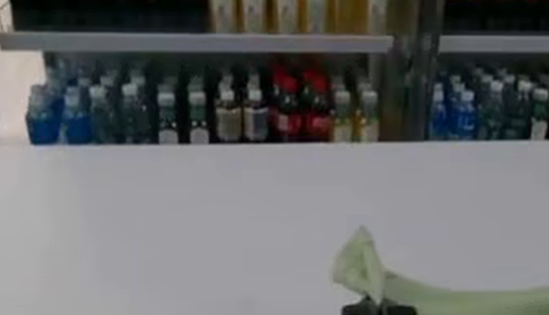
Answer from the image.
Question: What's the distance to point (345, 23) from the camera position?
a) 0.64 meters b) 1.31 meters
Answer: b)

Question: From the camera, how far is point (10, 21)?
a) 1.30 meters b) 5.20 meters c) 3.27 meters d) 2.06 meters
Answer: a)

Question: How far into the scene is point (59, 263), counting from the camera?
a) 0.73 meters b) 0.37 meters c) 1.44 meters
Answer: b)

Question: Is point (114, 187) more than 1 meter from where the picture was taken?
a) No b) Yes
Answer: a)

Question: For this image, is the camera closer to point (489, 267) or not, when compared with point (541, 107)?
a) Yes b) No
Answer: a)

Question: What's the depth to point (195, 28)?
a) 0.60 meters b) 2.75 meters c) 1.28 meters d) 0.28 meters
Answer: c)

